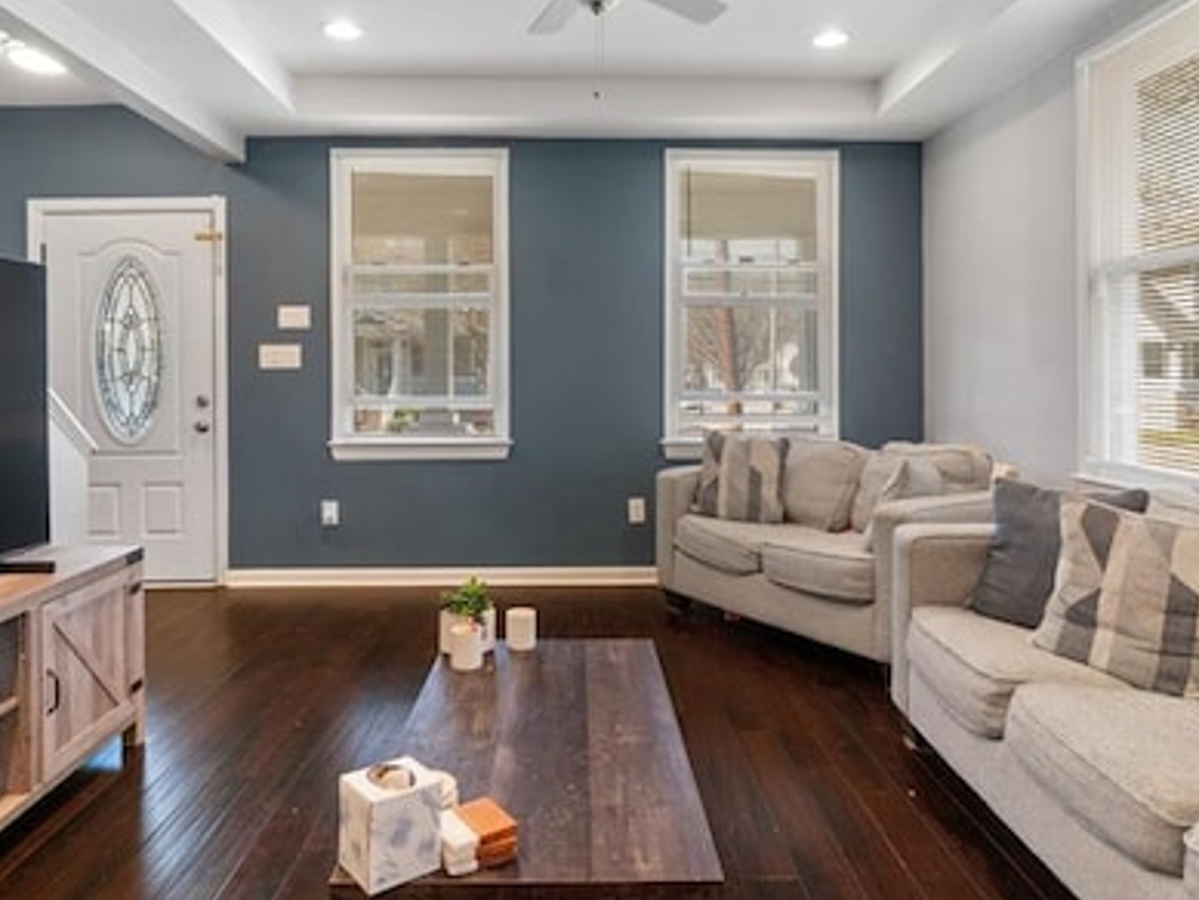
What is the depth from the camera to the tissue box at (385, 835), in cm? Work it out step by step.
Edge pixels: (389, 759), (389, 891)
Physical size across the line of sight ≈ 20.5 cm
Size in pixels = 891 - 759 = 132 px
Focal length ≈ 830 px
Depth = focal length · physical size / size in pixels = 830 · 20.5 / 132 = 128.9 cm
